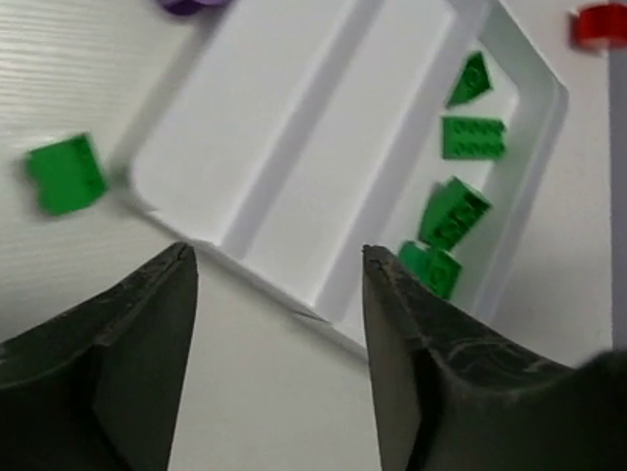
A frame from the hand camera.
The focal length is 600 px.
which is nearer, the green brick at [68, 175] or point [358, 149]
Going with the green brick at [68, 175].
